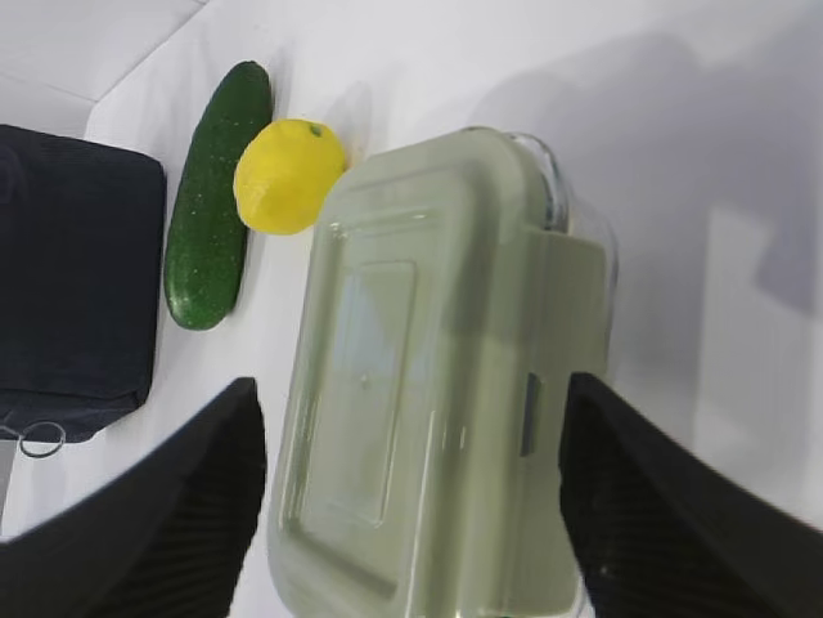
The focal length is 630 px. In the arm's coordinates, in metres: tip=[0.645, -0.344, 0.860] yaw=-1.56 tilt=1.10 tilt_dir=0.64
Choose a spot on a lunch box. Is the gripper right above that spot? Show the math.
Lunch box: at (436, 388)
Spot straight below the gripper: (489, 430)
Gap right in the picture ≈ -0.012 m
Gap up in the picture ≈ 0.010 m
Picture right, in the arm's axes = (cos(yaw), sin(yaw)) = (cos(-1.56), sin(-1.56)) = (0.011, -1.000)
Picture up, in the arm's axes = (-sin(yaw), cos(yaw)) = (1.000, 0.011)
Move = gap right × picture right + gap up × picture up = -0.012 × (0.011, -1.000) + 0.010 × (1.000, 0.011) = (0.010, 0.012) m
New position = tip + move = (0.645, -0.344) + (0.010, 0.012) = (0.655, -0.332) m
Distance to move = √(0.010² + 0.012²) = 0.016 m
Lined up (within 0.02 m)? 0.016 < 0.02, so yes
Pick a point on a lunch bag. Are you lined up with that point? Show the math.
Lunch bag: at (71, 278)
Spot straight below the gripper: (489, 430)
Gap right in the picture ≈ -0.383 m
Gap up in the picture ≈ 0.154 m
Picture right, in the arm's axes = (cos(yaw), sin(yaw)) = (cos(-1.56), sin(-1.56)) = (0.011, -1.000)
Picture up, in the arm's axes = (-sin(yaw), cos(yaw)) = (1.000, 0.011)
Move = gap right × picture right + gap up × picture up = -0.383 × (0.011, -1.000) + 0.154 × (1.000, 0.011) = (0.150, 0.385) m
New position = tip + move = (0.645, -0.344) + (0.150, 0.385) = (0.795, 0.041) m
Distance to move = √(0.150² + 0.385²) = 0.413 m
Lined up (within 0.02 m)? 0.413 ≥ 0.02, so no
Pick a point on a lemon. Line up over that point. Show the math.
Lemon: at (287, 174)
Spot straight below the gripper: (489, 430)
Gap right in the picture ≈ -0.132 m
Gap up in the picture ≈ 0.133 m
Picture right, in the arm's axes = (cos(yaw), sin(yaw)) = (cos(-1.56), sin(-1.56)) = (0.011, -1.000)
Picture up, in the arm's axes = (-sin(yaw), cos(yaw)) = (1.000, 0.011)
Move = gap right × picture right + gap up × picture up = -0.132 × (0.011, -1.000) + 0.133 × (1.000, 0.011) = (0.132, 0.133) m
New position = tip + move = (0.645, -0.344) + (0.132, 0.133) = (0.777, -0.211) m
Distance to move = √(0.132² + 0.133²) = 0.187 m
Lined up to begin with (within 0.02 m)? 0.187 ≥ 0.02, so no
